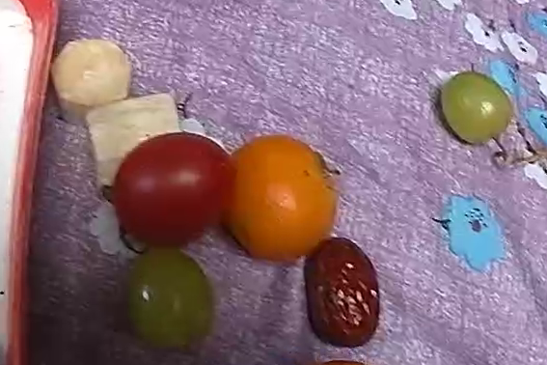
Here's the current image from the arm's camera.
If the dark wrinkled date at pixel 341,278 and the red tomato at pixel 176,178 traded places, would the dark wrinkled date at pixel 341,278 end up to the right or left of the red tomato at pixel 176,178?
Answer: left
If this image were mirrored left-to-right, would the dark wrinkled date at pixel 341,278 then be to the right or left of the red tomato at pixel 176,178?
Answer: left
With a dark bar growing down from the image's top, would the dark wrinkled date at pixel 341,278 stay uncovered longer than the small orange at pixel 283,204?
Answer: yes
